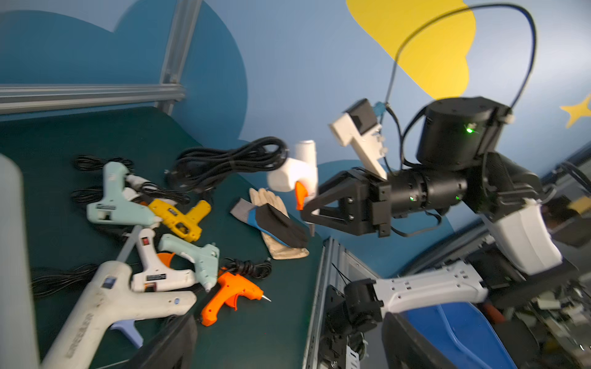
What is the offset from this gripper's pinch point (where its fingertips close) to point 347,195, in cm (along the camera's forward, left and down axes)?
(15.4, -6.6, -5.4)

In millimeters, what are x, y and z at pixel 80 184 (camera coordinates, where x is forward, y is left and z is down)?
(376, 384, -26)

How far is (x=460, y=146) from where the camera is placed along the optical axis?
9.00 inches

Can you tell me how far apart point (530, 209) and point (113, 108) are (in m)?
0.845

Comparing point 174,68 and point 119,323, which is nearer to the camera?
point 119,323

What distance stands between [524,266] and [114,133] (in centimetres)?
83.0

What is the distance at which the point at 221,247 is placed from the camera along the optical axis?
0.468m

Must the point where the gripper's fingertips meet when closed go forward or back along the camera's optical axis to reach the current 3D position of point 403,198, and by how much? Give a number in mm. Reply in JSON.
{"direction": "forward", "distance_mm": 154}

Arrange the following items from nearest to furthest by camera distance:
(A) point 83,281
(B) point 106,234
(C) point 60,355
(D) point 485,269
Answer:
1. (C) point 60,355
2. (A) point 83,281
3. (B) point 106,234
4. (D) point 485,269

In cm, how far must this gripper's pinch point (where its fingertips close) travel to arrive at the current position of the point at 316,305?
47.1

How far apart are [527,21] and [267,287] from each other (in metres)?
0.761

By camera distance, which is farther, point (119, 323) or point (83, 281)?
point (83, 281)

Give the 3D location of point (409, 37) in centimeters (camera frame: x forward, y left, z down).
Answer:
(47.0, -26.7, -34.3)

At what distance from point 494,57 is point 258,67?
560 mm

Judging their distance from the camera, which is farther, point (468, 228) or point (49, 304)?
point (468, 228)

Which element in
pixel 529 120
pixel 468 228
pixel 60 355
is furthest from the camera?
pixel 468 228

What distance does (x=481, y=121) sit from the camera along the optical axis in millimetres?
215

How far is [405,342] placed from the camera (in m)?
0.077

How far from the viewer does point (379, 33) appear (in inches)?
19.26

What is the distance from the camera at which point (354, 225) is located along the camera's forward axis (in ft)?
0.852

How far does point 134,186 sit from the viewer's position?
0.414 meters

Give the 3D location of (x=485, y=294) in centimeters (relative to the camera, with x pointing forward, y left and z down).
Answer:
(39.0, -36.7, 16.9)

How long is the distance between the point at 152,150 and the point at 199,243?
0.269m

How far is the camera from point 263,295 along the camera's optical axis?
45.4 cm

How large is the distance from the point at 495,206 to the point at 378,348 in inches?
18.26

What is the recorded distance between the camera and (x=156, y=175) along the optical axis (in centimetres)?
48.6

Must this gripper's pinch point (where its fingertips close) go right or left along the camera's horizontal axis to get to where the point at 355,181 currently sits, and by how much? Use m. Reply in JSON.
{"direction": "right", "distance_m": 0.076}
